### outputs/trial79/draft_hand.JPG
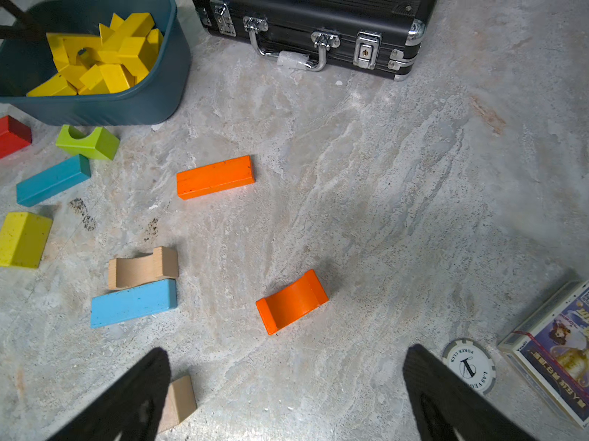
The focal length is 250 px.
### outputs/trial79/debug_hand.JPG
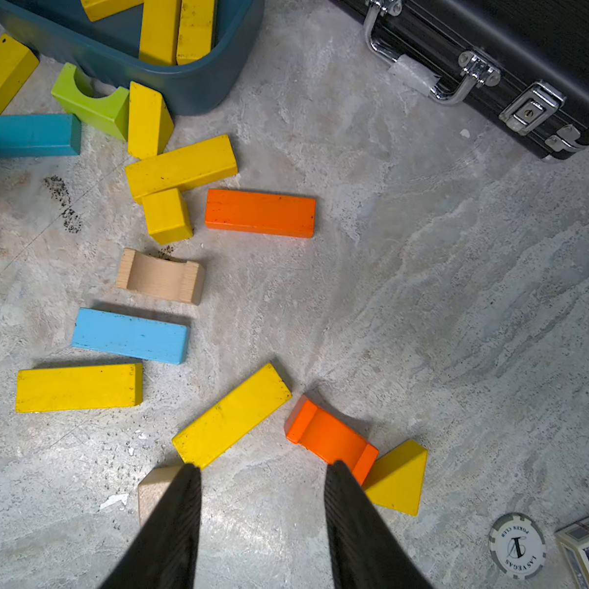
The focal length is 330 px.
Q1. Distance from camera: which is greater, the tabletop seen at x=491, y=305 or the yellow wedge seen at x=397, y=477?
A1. the tabletop

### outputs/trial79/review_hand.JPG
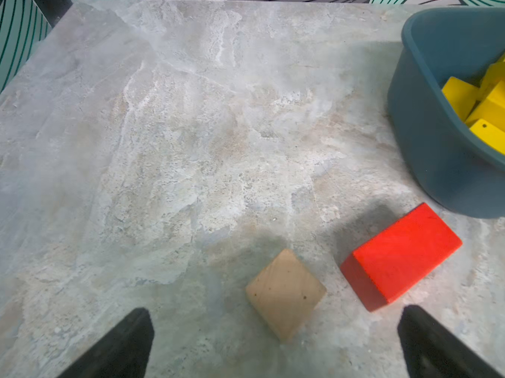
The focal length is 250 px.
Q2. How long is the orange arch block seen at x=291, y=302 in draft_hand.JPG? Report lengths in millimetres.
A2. 59 millimetres

